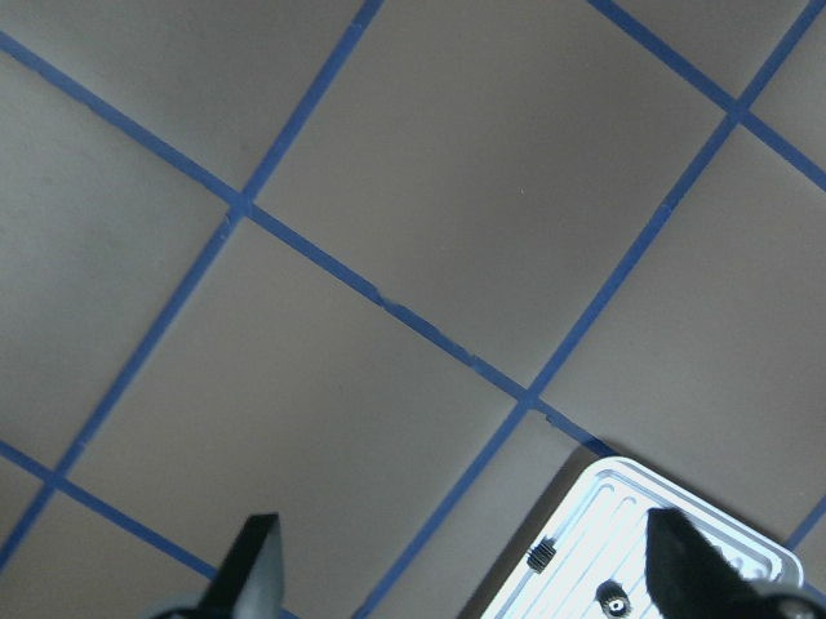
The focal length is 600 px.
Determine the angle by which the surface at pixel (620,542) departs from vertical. 90 degrees
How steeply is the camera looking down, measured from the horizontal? 81 degrees
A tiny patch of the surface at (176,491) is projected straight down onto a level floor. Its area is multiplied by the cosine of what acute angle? 0 degrees
